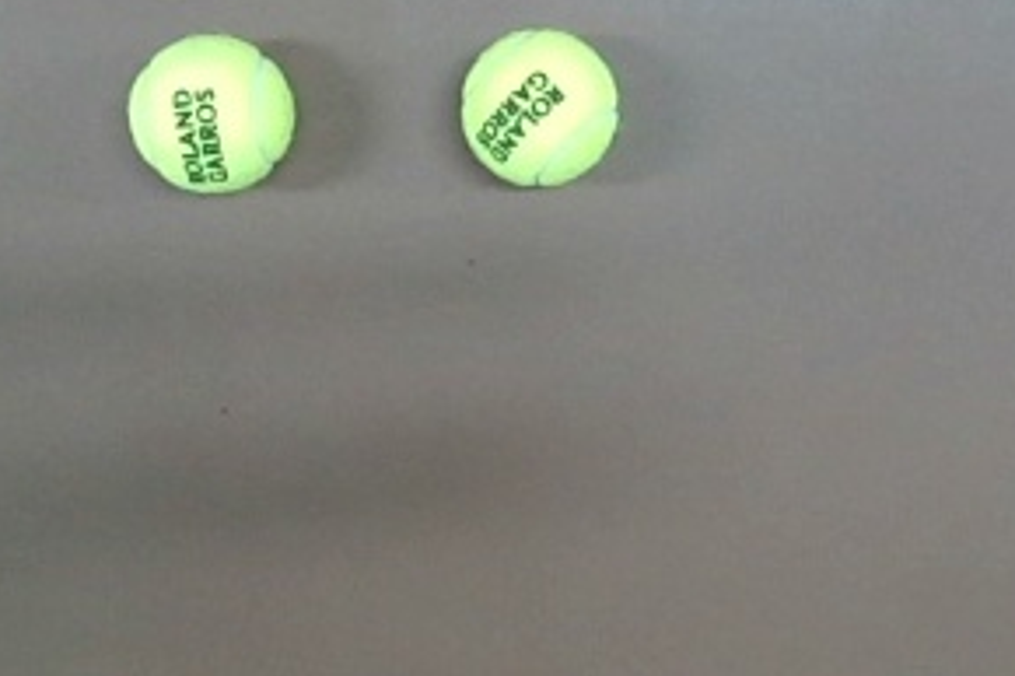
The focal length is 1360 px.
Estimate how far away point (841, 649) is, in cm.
66.9
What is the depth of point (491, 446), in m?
0.651
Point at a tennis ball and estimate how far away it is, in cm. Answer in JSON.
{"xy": [537, 92], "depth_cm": 56.5}
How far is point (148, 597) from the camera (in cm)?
66.0
